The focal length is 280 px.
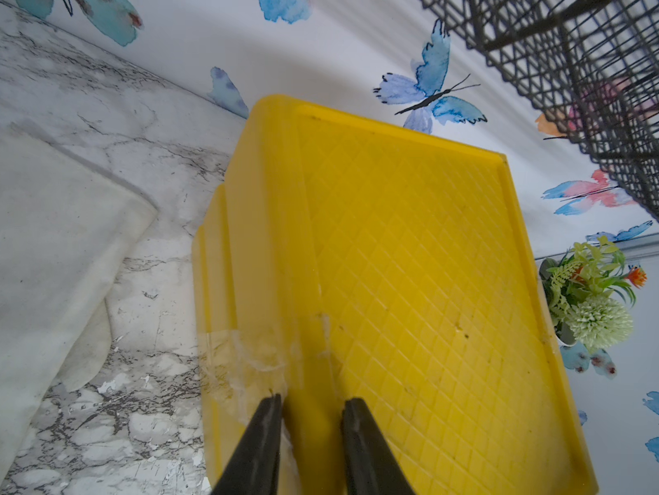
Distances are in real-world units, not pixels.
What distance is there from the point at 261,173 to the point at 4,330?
24.3 centimetres

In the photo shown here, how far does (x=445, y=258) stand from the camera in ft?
0.481

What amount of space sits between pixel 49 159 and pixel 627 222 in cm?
85.2

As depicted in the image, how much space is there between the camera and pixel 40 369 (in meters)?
0.188

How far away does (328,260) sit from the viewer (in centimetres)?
10.7

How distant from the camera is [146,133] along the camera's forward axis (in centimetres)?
28.3

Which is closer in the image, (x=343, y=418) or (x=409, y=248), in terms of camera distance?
(x=343, y=418)

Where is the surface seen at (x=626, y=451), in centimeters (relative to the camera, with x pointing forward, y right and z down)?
(53.9, 53.6, 34.7)

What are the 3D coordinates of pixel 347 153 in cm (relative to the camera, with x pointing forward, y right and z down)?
(12.7, 0.8, -3.9)

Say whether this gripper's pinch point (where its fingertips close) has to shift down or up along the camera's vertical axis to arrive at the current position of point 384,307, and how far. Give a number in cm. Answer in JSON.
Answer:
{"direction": "up", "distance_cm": 2.9}

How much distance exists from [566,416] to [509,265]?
88 millimetres

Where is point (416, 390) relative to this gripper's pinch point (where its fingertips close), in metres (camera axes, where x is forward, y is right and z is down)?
(0.021, 0.042, 0.002)

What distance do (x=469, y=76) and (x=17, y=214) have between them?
438 millimetres

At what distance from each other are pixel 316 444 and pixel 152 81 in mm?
374

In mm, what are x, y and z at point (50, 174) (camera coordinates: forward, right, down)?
(225, -245, -60)

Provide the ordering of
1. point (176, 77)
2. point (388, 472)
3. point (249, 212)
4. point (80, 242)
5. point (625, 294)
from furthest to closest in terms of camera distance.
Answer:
point (625, 294) > point (176, 77) > point (80, 242) > point (249, 212) > point (388, 472)

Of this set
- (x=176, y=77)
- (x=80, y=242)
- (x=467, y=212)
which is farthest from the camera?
(x=176, y=77)

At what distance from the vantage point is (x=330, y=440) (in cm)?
8.0

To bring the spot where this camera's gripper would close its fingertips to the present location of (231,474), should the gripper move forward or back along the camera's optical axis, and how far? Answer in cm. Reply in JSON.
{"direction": "back", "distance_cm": 3.5}

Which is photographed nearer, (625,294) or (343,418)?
(343,418)

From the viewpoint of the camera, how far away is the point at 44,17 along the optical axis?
25.5 cm

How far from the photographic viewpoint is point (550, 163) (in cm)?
42.0

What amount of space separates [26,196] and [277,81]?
25.6 centimetres

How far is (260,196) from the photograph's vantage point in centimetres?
10.2

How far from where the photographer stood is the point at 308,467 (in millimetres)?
77

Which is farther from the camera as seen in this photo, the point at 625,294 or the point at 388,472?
the point at 625,294

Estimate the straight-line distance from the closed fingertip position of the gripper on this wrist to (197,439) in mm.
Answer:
221
